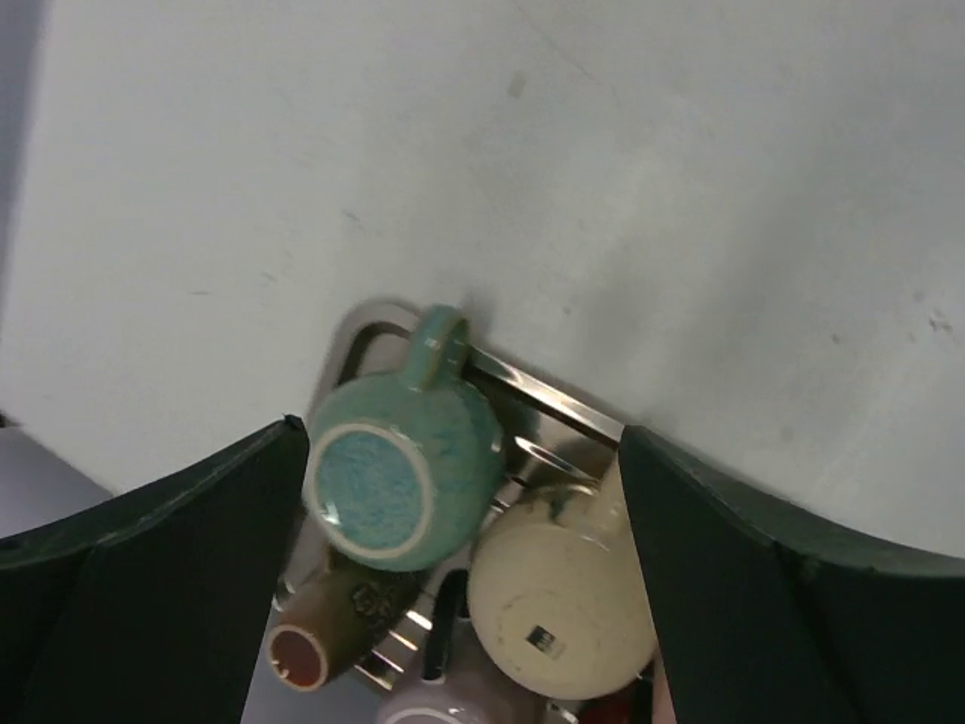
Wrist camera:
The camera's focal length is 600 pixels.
[request] If y counts upward from the bottom of the image, does min(y of the handle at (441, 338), y of the lilac mug at (450, 685)) equal the y of the handle?
[reply] No
[request] Using the usual image convention with the origin at the top-left corner, which has a smaller row index: the handle or the lilac mug at (450, 685)?
[reply] The handle
